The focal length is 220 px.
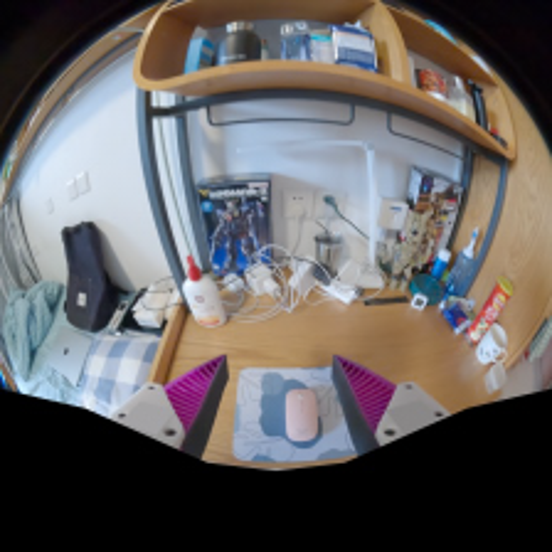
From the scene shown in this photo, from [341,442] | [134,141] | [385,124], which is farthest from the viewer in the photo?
[134,141]

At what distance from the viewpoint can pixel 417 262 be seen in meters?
0.621

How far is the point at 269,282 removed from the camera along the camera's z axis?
597 millimetres

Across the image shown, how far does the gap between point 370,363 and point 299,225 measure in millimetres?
439

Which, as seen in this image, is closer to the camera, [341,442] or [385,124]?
[341,442]

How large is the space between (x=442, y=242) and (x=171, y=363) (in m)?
0.900

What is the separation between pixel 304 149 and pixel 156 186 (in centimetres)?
38.3

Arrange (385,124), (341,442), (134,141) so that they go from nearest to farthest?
1. (341,442)
2. (385,124)
3. (134,141)

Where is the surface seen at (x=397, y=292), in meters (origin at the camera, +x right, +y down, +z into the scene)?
(0.383, 0.053, 0.604)

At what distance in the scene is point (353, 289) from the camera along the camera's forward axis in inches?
22.04

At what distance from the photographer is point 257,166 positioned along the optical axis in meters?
0.539

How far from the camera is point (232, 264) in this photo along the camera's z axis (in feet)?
2.139

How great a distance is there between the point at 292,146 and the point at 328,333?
0.496 m

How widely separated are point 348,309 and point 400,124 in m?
0.565

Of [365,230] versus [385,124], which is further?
[365,230]

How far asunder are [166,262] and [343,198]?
0.680 metres

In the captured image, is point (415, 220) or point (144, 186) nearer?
point (415, 220)

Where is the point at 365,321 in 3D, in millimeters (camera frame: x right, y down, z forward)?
(237, 123, 529)

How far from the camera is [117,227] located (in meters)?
0.663

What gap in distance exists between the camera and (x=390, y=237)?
0.646 meters

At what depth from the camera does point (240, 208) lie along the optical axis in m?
0.535

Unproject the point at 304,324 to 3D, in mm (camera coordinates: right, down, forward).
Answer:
(71, 124, 537)

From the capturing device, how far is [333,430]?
323mm
